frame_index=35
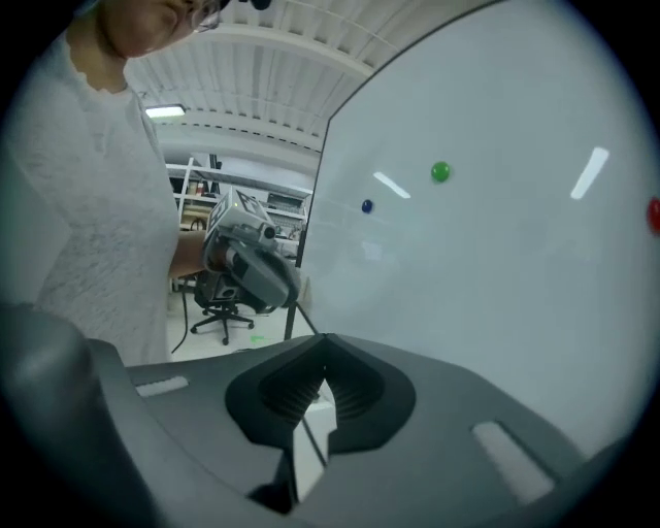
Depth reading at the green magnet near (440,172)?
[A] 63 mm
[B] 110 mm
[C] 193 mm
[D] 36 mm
[C]
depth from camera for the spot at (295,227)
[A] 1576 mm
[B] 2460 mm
[B]
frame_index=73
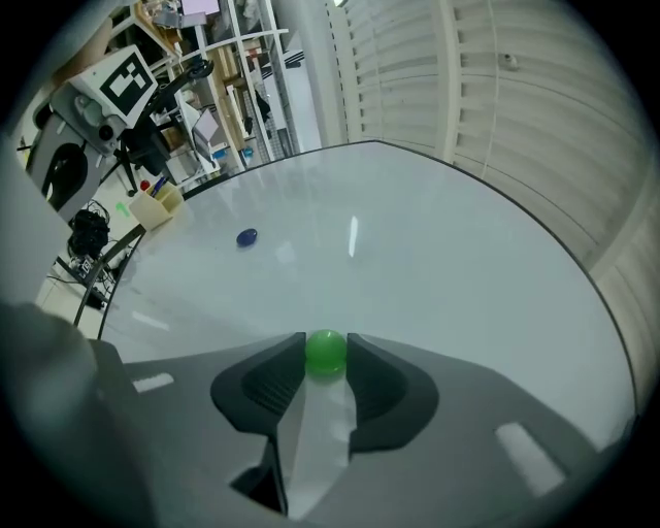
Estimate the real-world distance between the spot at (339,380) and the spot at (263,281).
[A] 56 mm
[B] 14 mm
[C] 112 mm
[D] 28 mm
[C]
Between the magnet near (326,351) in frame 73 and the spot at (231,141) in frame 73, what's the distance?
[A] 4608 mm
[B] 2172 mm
[B]
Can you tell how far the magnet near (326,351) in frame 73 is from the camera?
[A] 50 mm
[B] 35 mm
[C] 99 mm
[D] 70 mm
[C]
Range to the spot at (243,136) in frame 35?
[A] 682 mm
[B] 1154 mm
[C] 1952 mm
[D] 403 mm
[C]
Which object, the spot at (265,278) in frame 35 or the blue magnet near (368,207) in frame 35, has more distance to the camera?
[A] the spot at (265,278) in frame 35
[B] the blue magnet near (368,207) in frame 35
[B]
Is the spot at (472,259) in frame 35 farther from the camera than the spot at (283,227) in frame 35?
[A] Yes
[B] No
[B]
